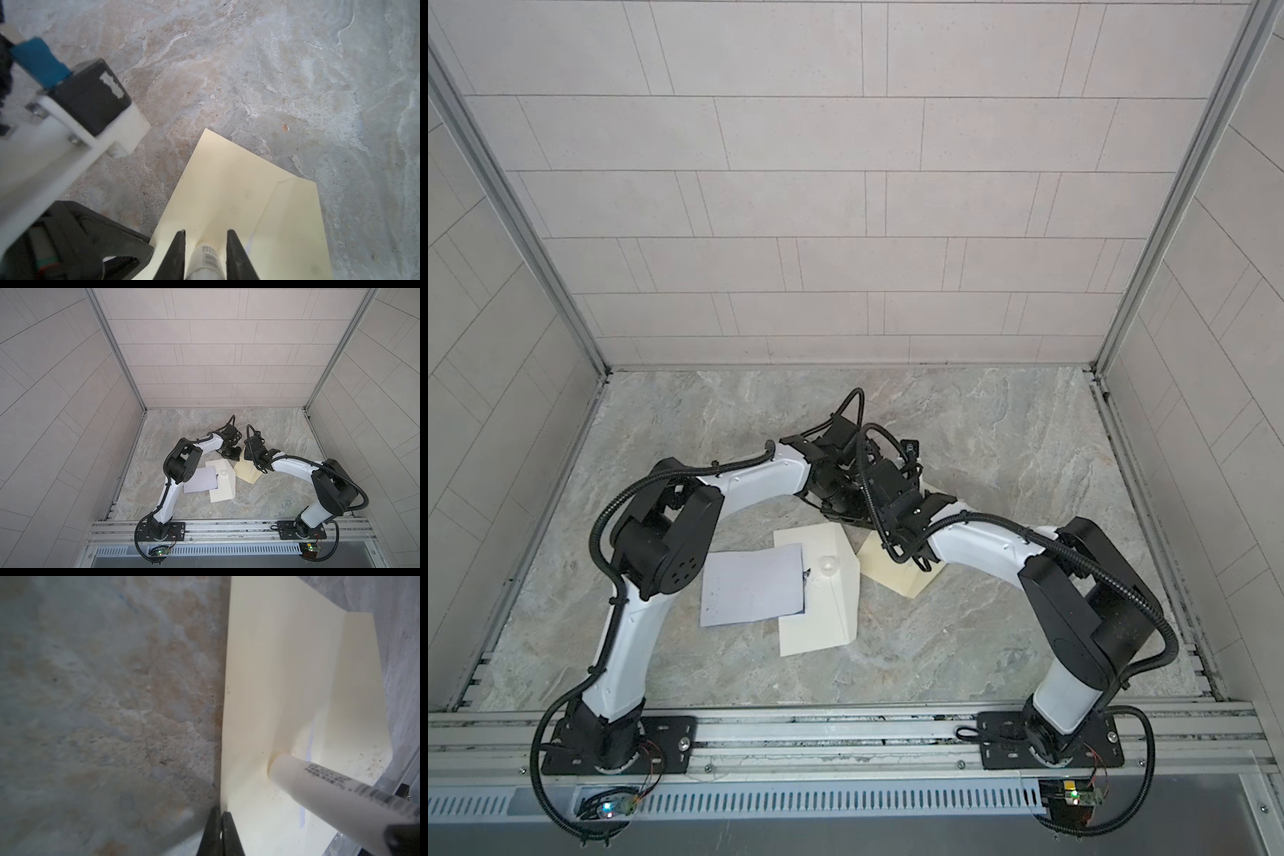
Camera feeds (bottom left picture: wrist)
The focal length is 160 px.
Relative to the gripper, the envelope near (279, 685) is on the right.
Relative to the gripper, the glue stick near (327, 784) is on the right.
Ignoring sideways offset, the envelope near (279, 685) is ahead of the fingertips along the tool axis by 3.5 cm.
